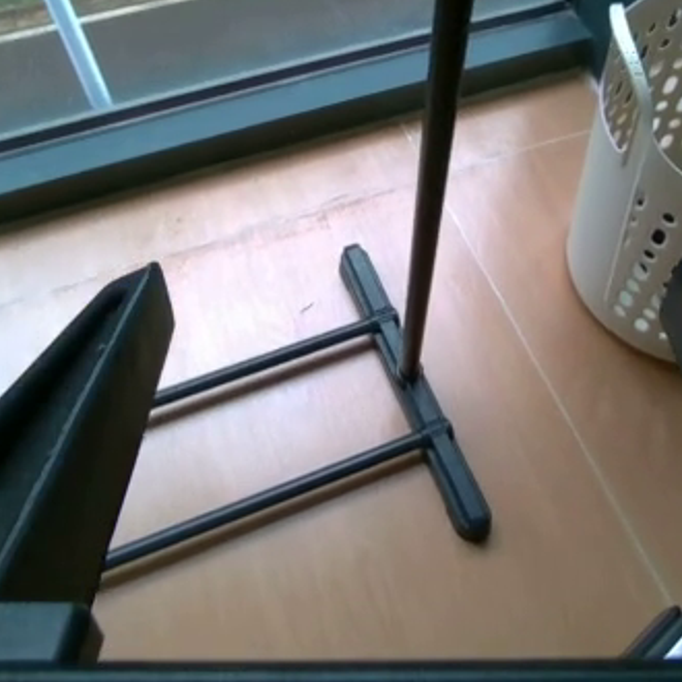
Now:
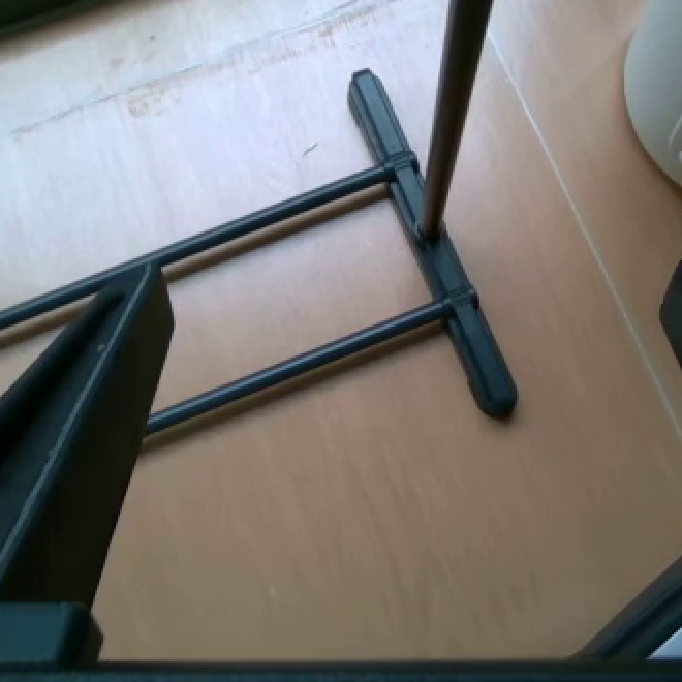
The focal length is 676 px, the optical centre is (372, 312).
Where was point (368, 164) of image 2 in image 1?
[356, 318]
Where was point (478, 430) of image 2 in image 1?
[456, 553]
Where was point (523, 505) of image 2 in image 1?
[502, 625]
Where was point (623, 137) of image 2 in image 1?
[570, 301]
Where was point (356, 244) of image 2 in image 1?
[345, 387]
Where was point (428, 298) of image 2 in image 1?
[408, 430]
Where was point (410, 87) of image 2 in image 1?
[391, 261]
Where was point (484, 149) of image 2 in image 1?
[454, 309]
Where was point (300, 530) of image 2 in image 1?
[288, 650]
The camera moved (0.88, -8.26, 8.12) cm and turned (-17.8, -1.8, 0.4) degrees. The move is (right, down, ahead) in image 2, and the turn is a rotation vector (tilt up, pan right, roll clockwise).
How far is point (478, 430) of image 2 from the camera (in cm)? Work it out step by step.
Match in image 1: (456, 553)
Lens distortion: small
Corrected for the turn = (456, 553) rotated by (17.8, 1.8, -0.4) degrees = (473, 333)
Parallax in y = 333 - 430 = -97 px
Pixels from centre = 333 - 312 = 21 px
Depth = (focal length * move down - pixels from centre * move ahead) / parallax = (676 * (-8.26) - 21 * 8.12) / (-97) = (-5583.76 - 170.52) / (-97) = -5754.28 / (-97) = 59.3 cm
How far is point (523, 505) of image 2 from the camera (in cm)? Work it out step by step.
Match in image 1: (502, 625)
Lens distortion: small
Corrected for the turn = (502, 625) rotated by (17.8, 1.8, -0.4) degrees = (513, 396)
Parallax in y = 396 - 505 = -109 px
Pixels from centre = 396 - 312 = 84 px
Depth = (focal length * move down - pixels from centre * move ahead) / parallax = (676 * (-8.26) - 84 * 8.12) / (-109) = (-5583.76 - 682.08) / (-109) = -6265.84 / (-109) = 57.5 cm
